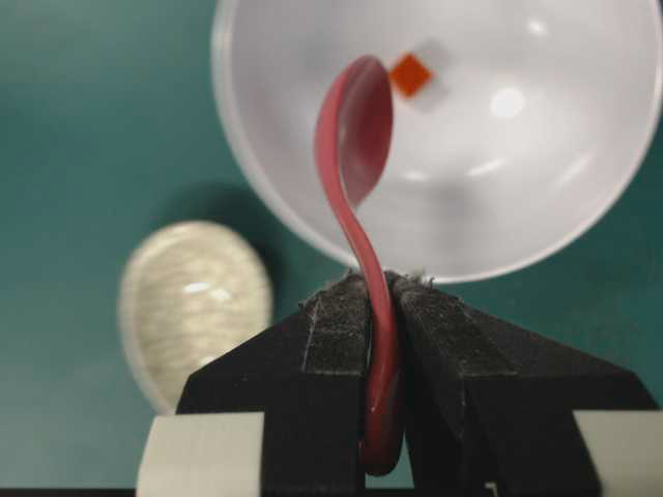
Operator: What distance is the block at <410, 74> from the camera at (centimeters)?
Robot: 27.6 cm.
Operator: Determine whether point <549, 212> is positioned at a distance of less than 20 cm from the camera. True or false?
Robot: False.
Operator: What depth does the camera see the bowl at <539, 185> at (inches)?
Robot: 10.3 in.
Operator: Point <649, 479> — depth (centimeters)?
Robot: 6.9 cm.
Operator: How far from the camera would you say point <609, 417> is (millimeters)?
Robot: 77 mm.
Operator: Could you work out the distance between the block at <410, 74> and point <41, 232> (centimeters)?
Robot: 18.6 cm.
